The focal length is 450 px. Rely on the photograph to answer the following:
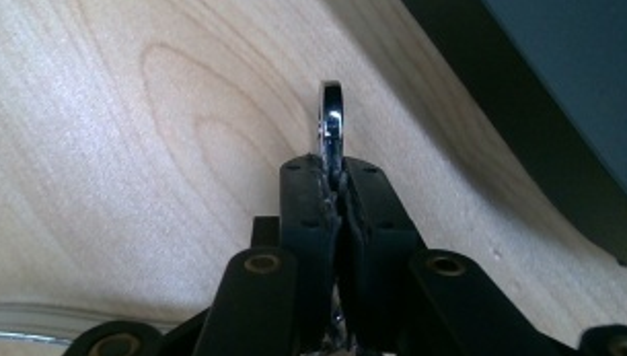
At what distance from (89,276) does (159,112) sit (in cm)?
4.4

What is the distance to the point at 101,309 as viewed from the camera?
4.24 inches

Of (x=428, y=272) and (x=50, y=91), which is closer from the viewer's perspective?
(x=428, y=272)

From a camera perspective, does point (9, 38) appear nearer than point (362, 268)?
No

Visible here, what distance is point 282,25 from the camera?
108mm

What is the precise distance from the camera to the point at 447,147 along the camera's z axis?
112 millimetres

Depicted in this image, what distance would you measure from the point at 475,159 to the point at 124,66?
0.292 ft

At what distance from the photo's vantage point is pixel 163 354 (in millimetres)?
60

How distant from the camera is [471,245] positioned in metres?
0.114

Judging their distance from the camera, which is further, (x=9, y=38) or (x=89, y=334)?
(x=9, y=38)

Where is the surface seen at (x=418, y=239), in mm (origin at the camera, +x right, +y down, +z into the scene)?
(18, 11, 78)

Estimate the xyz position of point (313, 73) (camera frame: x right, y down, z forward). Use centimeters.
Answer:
(0.0, -2.6, 10.9)

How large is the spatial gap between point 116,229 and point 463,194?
0.283 feet

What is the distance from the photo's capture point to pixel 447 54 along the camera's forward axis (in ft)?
0.355

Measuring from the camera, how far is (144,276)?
0.108 metres

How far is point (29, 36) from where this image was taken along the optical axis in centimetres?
10.3

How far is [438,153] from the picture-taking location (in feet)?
0.369

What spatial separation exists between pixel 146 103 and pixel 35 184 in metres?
0.033

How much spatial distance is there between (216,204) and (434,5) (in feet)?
0.221

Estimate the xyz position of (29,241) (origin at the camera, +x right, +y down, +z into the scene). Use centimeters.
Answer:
(-7.0, 1.6, 10.6)
